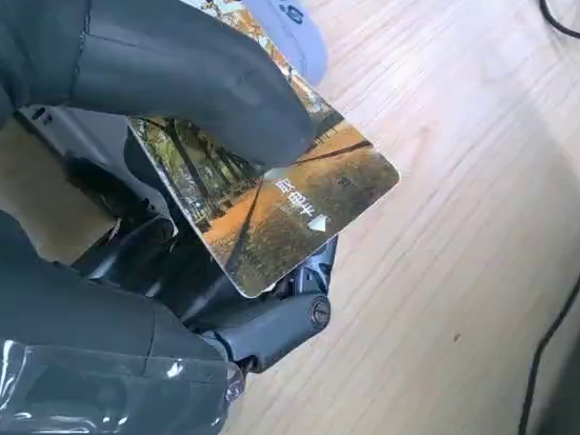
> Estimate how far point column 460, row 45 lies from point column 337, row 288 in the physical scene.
7.5 in
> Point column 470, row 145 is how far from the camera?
12.0 in
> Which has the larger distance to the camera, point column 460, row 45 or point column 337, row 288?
point column 460, row 45
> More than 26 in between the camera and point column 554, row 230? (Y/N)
N
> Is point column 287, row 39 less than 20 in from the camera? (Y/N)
Y
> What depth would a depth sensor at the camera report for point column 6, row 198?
6.5 in
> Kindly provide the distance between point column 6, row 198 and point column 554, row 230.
14.6 in
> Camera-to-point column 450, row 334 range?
11.2 in
